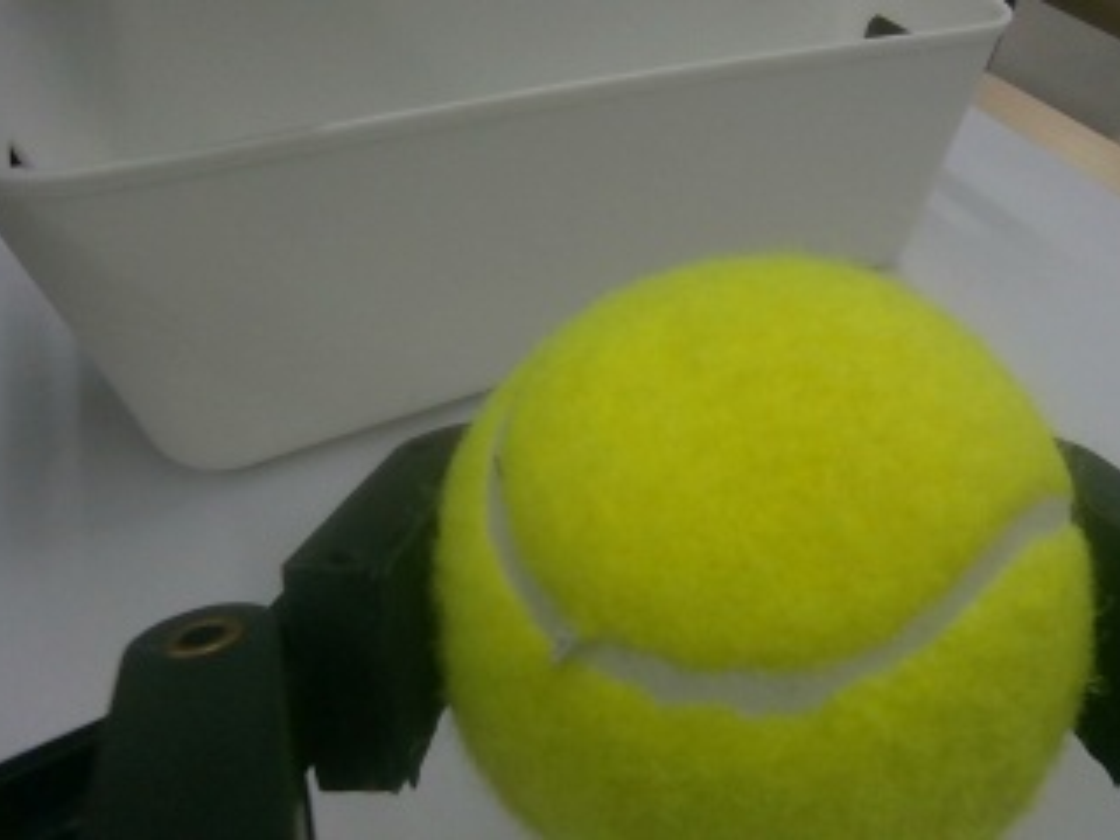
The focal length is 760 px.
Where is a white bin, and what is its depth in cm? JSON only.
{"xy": [453, 264], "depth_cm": 19.1}
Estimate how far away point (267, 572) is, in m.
0.19
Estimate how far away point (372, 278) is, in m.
0.18
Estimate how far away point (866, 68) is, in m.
0.21
